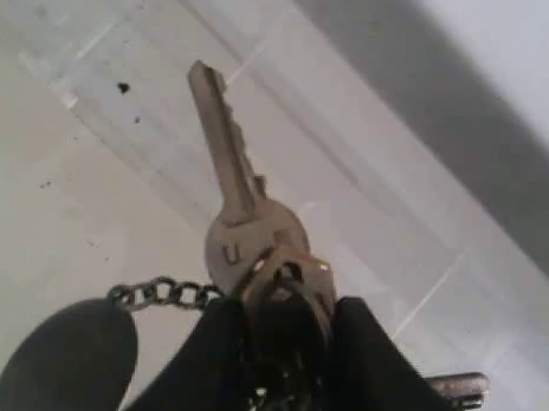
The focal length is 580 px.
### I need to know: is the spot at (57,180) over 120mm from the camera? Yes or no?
Yes

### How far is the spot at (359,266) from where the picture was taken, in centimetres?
Maybe 28.8cm.

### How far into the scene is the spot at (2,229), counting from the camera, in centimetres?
About 24.4cm from the camera.

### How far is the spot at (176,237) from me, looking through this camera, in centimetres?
26.4cm, roughly.

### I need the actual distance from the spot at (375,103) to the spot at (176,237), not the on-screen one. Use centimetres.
Approximately 12.3cm.

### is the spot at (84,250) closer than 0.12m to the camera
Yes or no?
No

